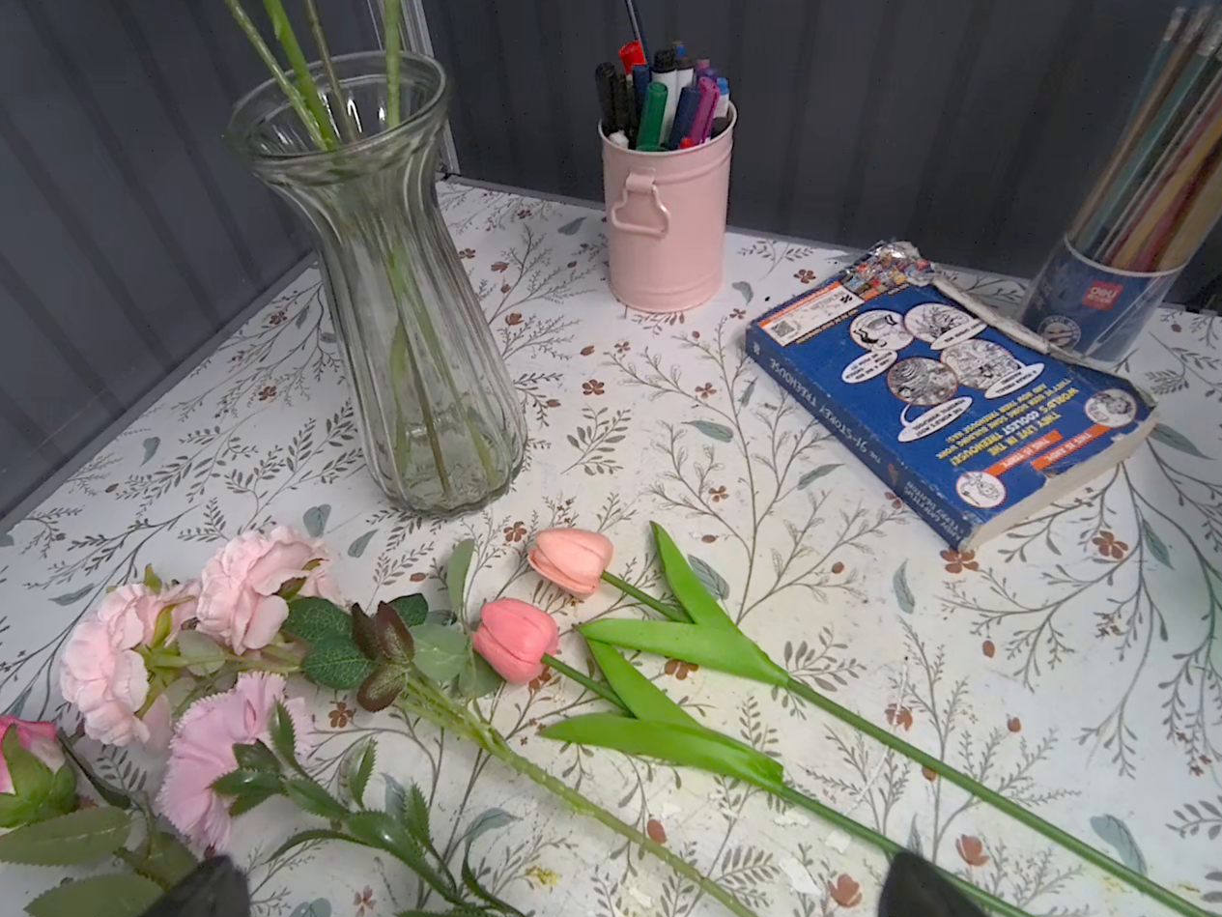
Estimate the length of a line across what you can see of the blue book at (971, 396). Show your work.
Physical span ≈ 19.6 cm
Edge pixels: (841, 272), (1071, 491)
Span in pixels = √((1071 − 841)² + (491 − 272)²) = 318 px
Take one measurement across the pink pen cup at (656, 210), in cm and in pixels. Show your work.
Physical span ≈ 8.5 cm
Edge pixels: (607, 213), (727, 207)
Span in pixels = √((727 − 607)² + (213 − 207)²) = 120 px
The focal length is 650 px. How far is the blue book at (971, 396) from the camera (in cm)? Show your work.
Distance from the camera = focal length × physical span ÷ span in pixels = 650 × 19.6 ÷ 318 = 40.1 cm
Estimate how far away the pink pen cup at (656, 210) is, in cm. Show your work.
Distance from the camera = focal length × physical span ÷ span in pixels = 650 × 8.5 ÷ 120 = 46.0 cm
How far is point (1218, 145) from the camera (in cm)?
31.0
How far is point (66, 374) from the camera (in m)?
0.49
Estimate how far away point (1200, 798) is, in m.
0.28
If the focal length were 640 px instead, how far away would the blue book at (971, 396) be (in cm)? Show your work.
Distance from the camera = focal length × physical span ÷ span in pixels = 640 × 19.6 ÷ 318 = 39.4 cm
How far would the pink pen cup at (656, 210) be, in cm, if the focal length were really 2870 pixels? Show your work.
Distance from the camera = focal length × physical span ÷ span in pixels = 2870 × 8.5 ÷ 120 = 203.3 cm
